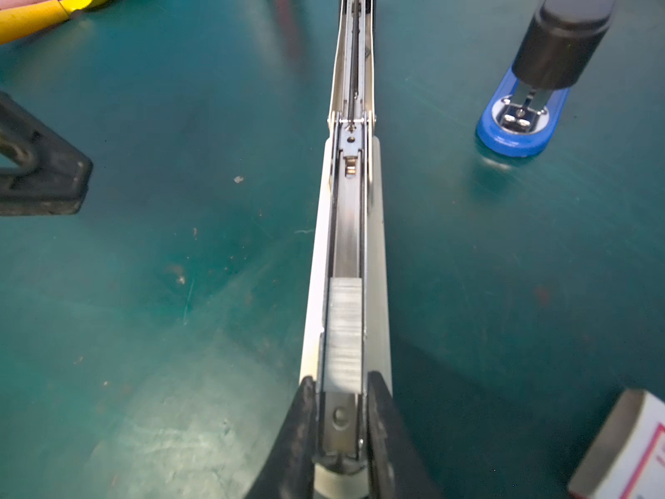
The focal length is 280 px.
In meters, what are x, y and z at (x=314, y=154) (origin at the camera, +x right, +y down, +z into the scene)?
(-0.011, -0.056, 0.171)

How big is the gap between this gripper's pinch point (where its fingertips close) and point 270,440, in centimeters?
4.0

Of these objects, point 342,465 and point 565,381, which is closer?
point 342,465

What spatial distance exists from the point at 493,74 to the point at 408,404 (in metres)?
0.19

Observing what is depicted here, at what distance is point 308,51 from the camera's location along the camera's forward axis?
214 millimetres

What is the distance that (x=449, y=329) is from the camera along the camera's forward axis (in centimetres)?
12.1

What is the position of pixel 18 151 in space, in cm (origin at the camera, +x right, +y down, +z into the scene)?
(-9.7, -2.8, 8.5)

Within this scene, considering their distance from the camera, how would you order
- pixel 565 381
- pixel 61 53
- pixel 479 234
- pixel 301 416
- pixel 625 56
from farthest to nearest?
1. pixel 61 53
2. pixel 625 56
3. pixel 479 234
4. pixel 565 381
5. pixel 301 416

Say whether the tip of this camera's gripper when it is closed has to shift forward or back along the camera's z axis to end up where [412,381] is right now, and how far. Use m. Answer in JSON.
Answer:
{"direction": "forward", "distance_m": 0.018}

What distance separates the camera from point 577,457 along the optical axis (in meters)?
0.10

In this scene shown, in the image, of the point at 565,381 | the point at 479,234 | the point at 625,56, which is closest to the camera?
the point at 565,381

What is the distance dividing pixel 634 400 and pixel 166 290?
199 millimetres

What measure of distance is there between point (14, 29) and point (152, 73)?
0.20m

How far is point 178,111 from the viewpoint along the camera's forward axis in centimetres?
20.9

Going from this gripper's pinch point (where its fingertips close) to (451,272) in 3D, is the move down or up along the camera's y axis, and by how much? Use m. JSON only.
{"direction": "up", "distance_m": 0.034}

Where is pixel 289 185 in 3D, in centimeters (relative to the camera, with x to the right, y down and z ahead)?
(-2.5, -3.6, 16.4)

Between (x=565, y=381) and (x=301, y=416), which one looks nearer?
(x=301, y=416)

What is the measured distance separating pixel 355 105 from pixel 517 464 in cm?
15.0

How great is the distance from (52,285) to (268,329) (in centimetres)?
13.4

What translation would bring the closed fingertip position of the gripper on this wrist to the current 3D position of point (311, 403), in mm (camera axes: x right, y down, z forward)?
(-6, -4, -17)

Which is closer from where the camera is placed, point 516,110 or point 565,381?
point 565,381

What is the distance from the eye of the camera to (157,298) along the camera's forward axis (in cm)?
14.9

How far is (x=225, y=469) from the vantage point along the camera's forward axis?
0.11 m

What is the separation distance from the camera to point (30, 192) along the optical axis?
0.09 m

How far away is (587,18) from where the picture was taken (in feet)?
0.33

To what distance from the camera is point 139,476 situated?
0.12m

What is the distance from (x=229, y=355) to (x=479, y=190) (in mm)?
145
